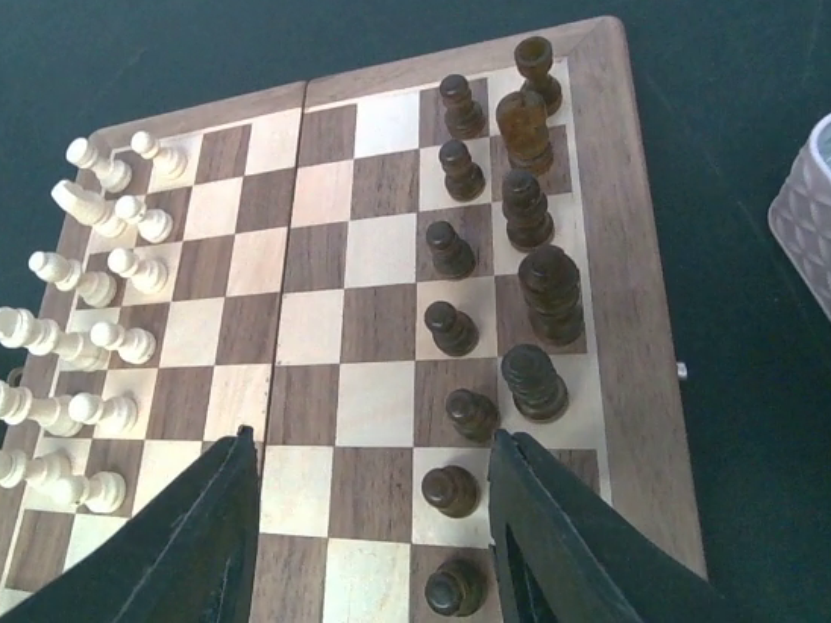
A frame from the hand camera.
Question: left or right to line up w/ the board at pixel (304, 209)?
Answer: left

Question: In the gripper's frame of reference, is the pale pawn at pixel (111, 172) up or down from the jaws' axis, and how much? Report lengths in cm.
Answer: down: 2.1 cm

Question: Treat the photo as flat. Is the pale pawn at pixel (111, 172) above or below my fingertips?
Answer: above

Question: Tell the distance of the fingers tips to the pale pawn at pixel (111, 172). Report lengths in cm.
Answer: ~26.1 cm

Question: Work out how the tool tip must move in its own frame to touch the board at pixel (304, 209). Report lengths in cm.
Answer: left: 2.9 cm, down: 2.3 cm and forward: 17.3 cm

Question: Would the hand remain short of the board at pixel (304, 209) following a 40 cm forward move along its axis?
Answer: no

